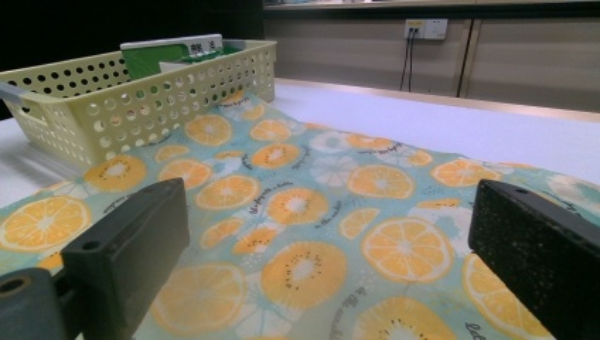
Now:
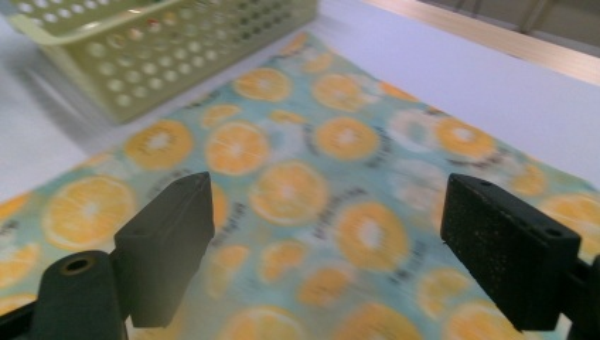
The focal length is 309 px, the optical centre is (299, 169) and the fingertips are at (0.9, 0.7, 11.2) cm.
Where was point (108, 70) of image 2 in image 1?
[99, 127]
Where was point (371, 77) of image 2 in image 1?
[297, 121]
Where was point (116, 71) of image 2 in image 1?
[106, 129]
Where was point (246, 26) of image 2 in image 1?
[216, 101]
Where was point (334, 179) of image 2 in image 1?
[266, 179]
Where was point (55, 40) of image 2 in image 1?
[62, 99]
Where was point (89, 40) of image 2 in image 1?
[89, 100]
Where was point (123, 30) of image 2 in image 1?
[117, 94]
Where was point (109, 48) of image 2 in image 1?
[103, 109]
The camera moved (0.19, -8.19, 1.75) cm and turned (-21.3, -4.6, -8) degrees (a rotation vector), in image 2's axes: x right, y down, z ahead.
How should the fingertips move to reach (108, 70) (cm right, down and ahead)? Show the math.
Same point in image 1: (99, 127)
Lens distortion: small
With the camera's turn undone = (99, 127) rotated by (21.3, 4.6, 8) degrees = (123, -27)
Parallax in y = -27 − 70 = -97 px
Pixels from centre = -27 − 169 = -196 px
Depth = (focal length × move down − pixels from centre × move ahead) ÷ parallax = (309 × (-8.19) − (-196) × 1.75) ÷ (-97) = (-2530.71 − (-343)) ÷ (-97) = -2187.71 ÷ (-97) = 22.6 cm
Right of the camera ≈ -14.1 cm
Down from the camera ≈ -7.4 cm
Offset = (right, down, depth) − fingertips = (-14.1, -7.4, 22.6) − (0.9, 0.7, 11.2) = (-15.0, -8.1, 11.4) cm
Is that point where the fingertips would close? no
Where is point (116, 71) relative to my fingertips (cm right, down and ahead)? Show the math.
Same point in image 1: (106, 129)
Lens distortion: small
With the camera's turn undone = (106, 129) rotated by (21.3, 4.6, 8) degrees = (131, -24)
Parallax in y = -24 − 71 = -95 px
Pixels from centre = -24 − 169 = -193 px
Depth = (focal length × move down − pixels from centre × move ahead) ÷ parallax = (309 × (-8.19) − (-193) × 1.75) ÷ (-95) = (-2530.71 − (-337.75)) ÷ (-95) = -2192.96 ÷ (-95) = 23.1 cm
Right of the camera = (x − centre x) × depth ÷ focal length = (116 − 299) × 23.1 ÷ 309 = -13.7 cm
Down from the camera = (y − centre y) × depth ÷ focal length = (71 − 169) × 23.1 ÷ 309 = -7.3 cm
Offset = (right, down, depth) − fingertips = (-13.7, -7.3, 23.1) − (0.9, 0.7, 11.2) = (-14.6, -8.0, 11.9) cm
Is that point where the fingertips would close? no
